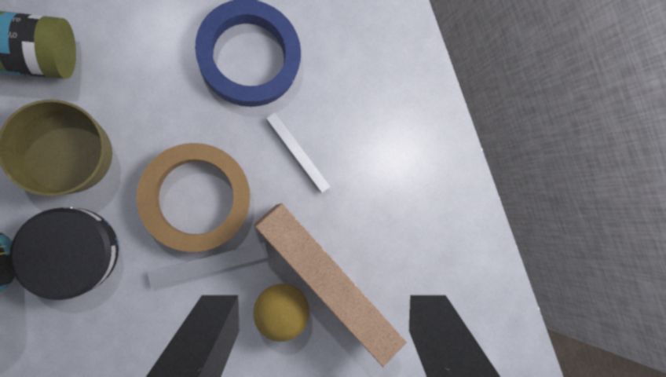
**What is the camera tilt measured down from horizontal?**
78 degrees.

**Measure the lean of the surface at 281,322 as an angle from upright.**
81 degrees.

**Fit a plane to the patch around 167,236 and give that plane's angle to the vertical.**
90 degrees.

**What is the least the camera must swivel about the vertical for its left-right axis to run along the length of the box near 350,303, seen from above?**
48 degrees.

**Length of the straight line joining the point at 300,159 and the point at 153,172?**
15 cm.

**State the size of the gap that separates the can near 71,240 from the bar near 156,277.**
3 cm.

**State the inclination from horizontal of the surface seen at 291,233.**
0 degrees.

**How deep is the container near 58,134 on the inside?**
4 cm.

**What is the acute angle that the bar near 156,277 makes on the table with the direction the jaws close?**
14 degrees.

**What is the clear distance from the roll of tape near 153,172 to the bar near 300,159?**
5 cm.

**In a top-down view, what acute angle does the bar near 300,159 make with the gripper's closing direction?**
52 degrees.

